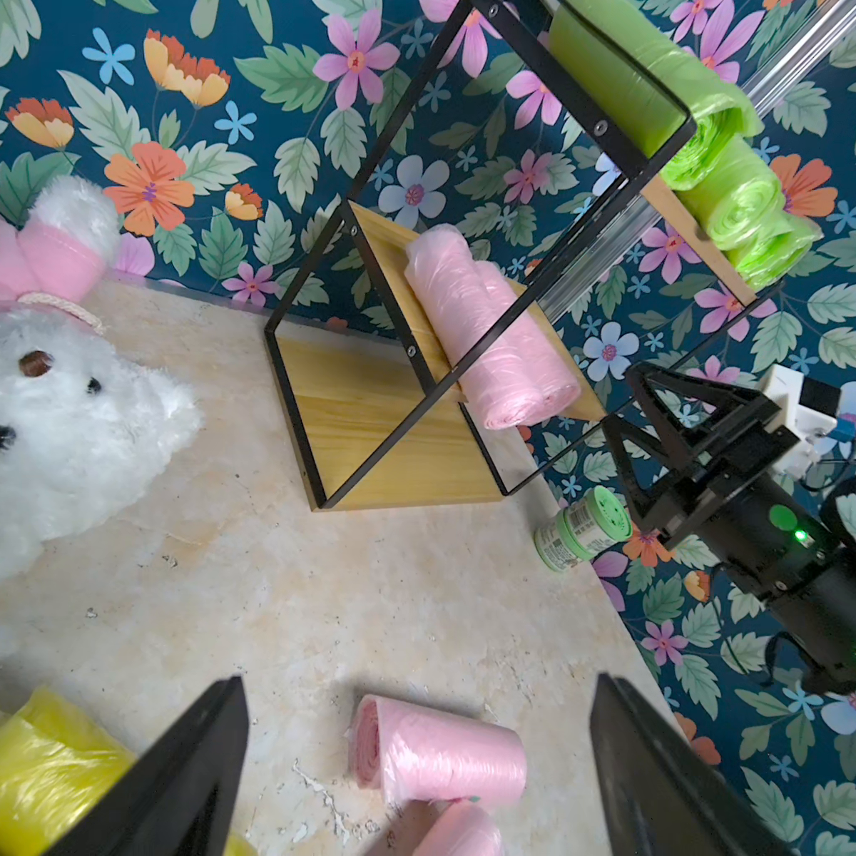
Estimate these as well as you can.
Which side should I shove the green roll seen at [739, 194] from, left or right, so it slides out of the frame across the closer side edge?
left

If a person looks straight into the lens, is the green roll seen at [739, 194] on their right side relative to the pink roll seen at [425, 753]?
no

